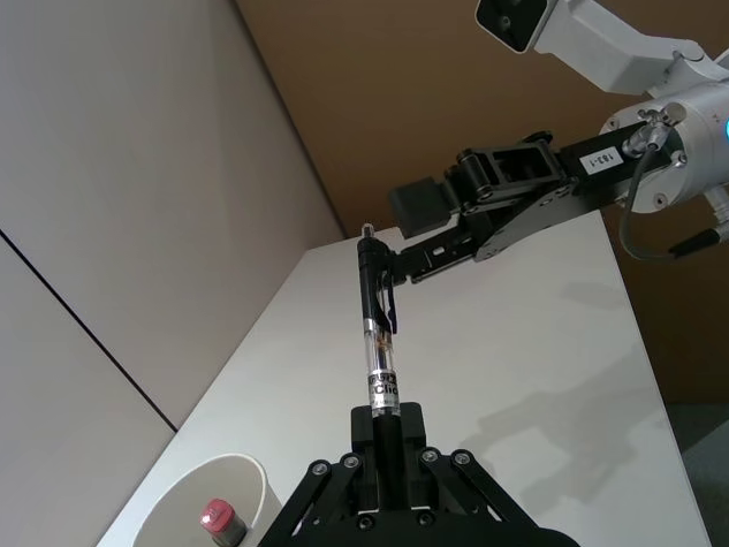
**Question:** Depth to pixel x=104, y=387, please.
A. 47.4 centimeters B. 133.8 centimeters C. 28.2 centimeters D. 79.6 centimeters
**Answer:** A

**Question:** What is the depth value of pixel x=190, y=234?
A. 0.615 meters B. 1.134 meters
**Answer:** A

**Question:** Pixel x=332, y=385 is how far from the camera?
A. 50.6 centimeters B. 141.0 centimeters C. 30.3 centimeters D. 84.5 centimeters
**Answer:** A

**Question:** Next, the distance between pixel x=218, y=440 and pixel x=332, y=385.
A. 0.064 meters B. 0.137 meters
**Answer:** B

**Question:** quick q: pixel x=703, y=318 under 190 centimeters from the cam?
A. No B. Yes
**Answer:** B

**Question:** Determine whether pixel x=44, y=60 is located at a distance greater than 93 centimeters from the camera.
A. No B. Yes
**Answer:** A

